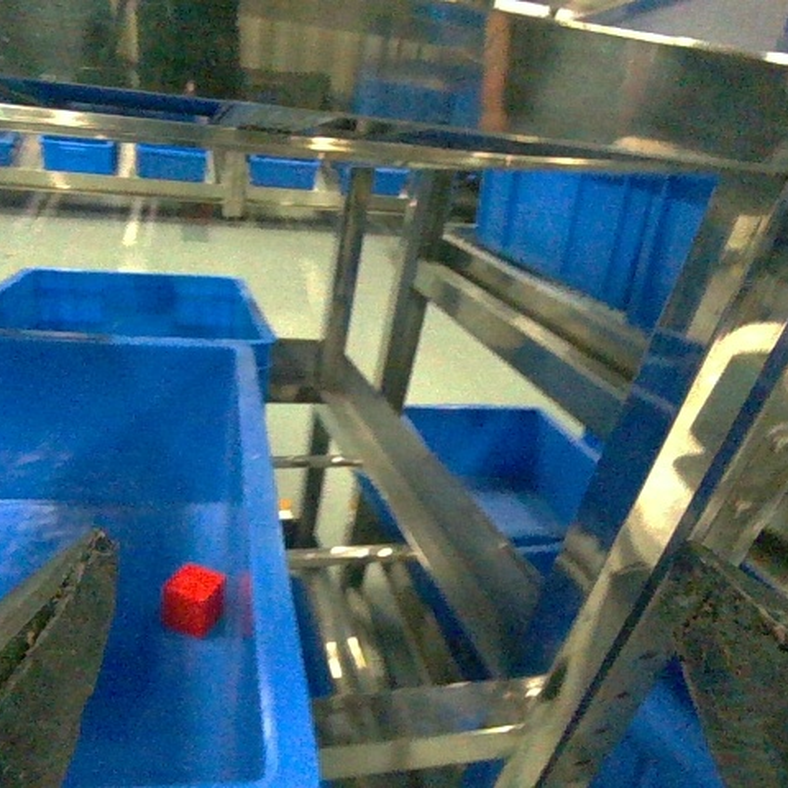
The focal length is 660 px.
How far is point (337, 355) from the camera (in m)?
1.048
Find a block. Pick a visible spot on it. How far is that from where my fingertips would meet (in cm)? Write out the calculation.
Where the fingertips would meet: at (393, 561), depth ≈ 10.1 cm
Block: at (196, 600), depth ≈ 47.4 cm
Ahead = object depth − fingertip depth = 47.4 − 10.1 = 37.3 cm
Right of the fingertips ≈ -10.8 cm
Down from the fingertips ≈ 11.2 cm
Straight-line distance = √(ahead² + right² + down²) = √(37.3² + (-10.8)² + 11.2²) = 40.4 cm
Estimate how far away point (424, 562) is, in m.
0.647
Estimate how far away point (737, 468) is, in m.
0.344
